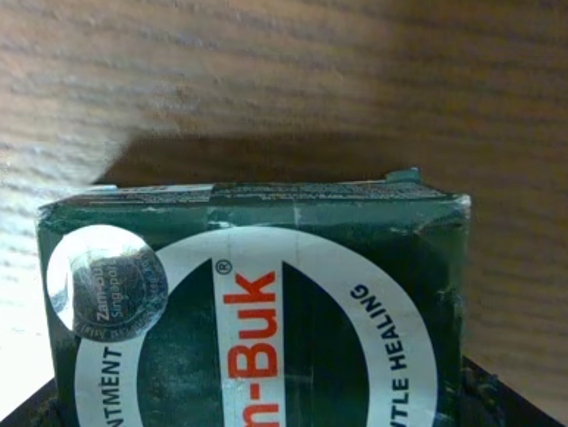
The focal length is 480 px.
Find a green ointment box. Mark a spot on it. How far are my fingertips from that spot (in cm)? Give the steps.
Where the fingertips would meet: pixel (240, 391), depth ≈ 9.5 cm
Green ointment box: pixel (253, 299), depth ≈ 6.6 cm
Ahead = object depth - fingertip depth = 6.6 - 9.5 = -2.9 cm
Right of the fingertips ≈ 0.2 cm
Down from the fingertips ≈ -2.3 cm
Distance = sqrt(ahead^2 + right^2 + down^2) = sqrt((-2.9)^2 + 0.2^2 + (-2.3)^2) = 3.7 cm
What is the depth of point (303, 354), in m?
0.067
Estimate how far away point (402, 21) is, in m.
0.085
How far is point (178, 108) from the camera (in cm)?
8.8
